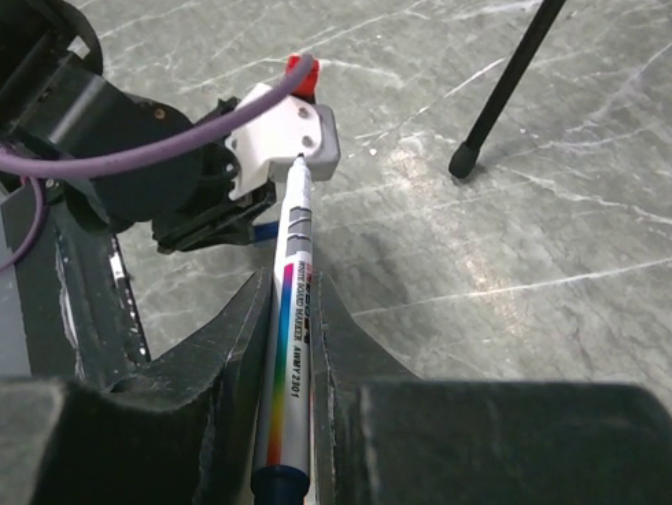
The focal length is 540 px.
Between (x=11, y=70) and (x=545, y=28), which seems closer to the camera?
(x=11, y=70)

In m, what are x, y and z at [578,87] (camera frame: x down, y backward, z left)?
(-0.130, -0.424, -0.190)

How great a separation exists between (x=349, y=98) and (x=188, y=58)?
215 mm

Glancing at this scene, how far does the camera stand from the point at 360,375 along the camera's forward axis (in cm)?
8.4

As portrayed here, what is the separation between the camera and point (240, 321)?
11.0 cm

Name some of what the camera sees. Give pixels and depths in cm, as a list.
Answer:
- silver whiteboard marker (290, 346): 11.7 cm

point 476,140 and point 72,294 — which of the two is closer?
point 476,140

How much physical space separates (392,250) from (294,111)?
0.160 m

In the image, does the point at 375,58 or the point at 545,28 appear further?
the point at 375,58

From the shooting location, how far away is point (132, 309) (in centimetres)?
48.5

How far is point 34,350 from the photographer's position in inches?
19.73

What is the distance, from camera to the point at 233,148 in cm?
31.8

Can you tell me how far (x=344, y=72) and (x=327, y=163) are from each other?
0.230 metres

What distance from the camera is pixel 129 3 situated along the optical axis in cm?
66.4

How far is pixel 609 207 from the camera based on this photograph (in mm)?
384

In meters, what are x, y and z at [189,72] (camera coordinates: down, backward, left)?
(-0.199, -0.577, 0.161)

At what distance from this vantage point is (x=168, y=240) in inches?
14.70

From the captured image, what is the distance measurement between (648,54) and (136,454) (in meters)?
0.479
